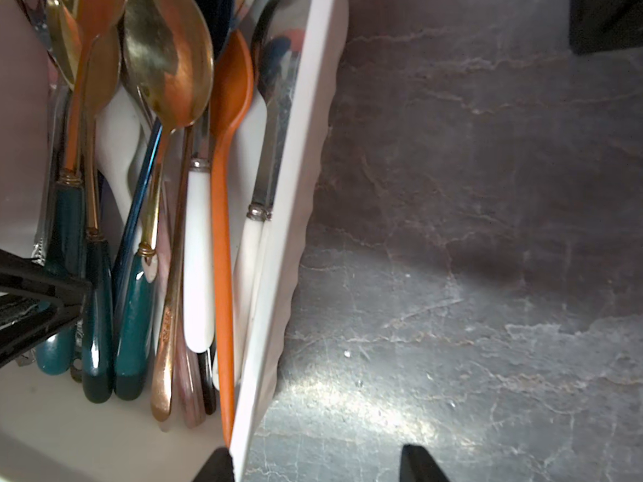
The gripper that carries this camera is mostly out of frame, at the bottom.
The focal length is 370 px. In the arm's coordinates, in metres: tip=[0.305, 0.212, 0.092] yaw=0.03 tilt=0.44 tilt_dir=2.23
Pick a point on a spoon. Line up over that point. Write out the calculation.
Spoon: pixel (233, 79)
Where the gripper would land: (366, 359)
Error right in the image ~ -0.057 m
Error up in the image ~ 0.116 m
Image right, in the arm's axes = (cos(yaw), sin(yaw)) = (cos(0.03), sin(0.03)) = (1.000, 0.030)
Image up, in the arm's axes = (-sin(yaw), cos(yaw)) = (-0.030, 1.000)
Move = error right * image right + error up * image up = -0.057 * (1.000, 0.030) + 0.116 * (-0.030, 1.000) = (-0.060, 0.114) m
Goal = tip + move = (0.305, 0.212) + (-0.060, 0.114) = (0.245, 0.326) m
Length of the move = sqrt((-0.060)**2 + 0.114**2) = 0.129 m
Lined up before moving (within 0.02 m)? 0.129 >= 0.02, so no
